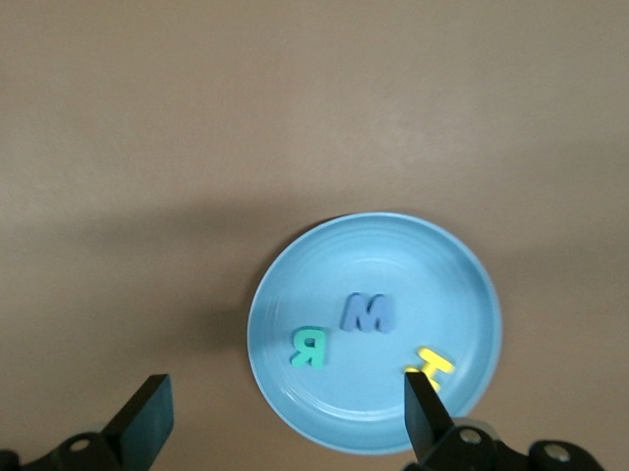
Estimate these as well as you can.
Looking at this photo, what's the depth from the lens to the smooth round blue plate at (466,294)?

316 mm.

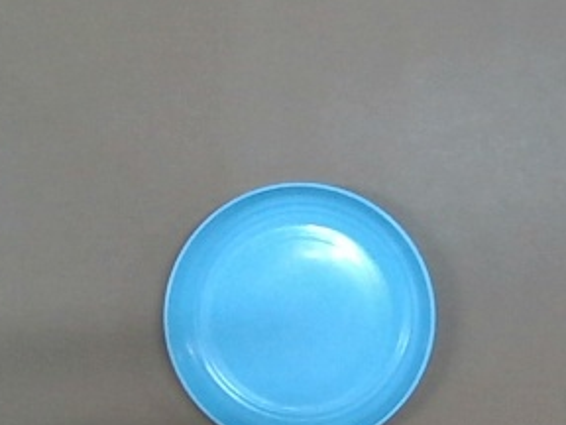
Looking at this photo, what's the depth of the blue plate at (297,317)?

571 mm.

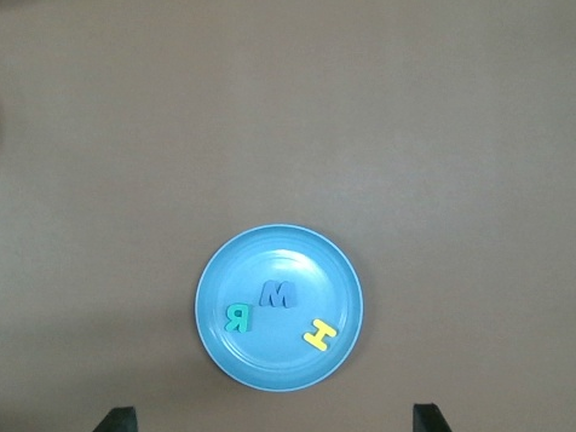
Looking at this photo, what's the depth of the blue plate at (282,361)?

558 mm.

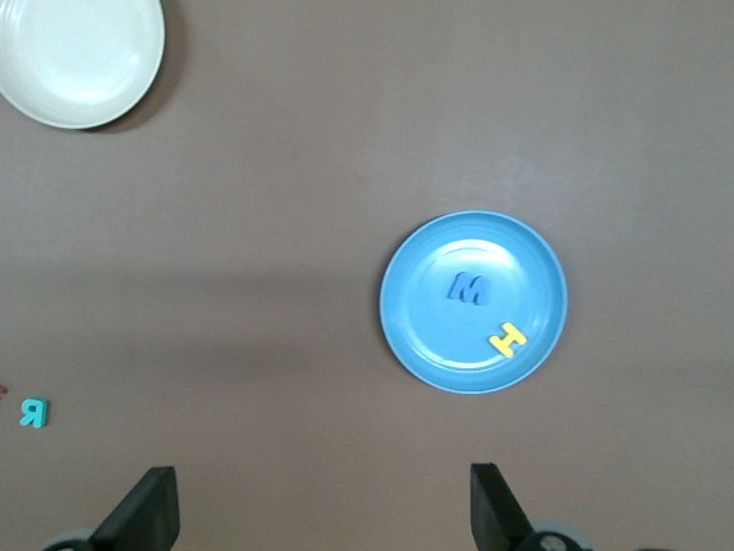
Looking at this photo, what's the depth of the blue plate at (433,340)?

551 mm.

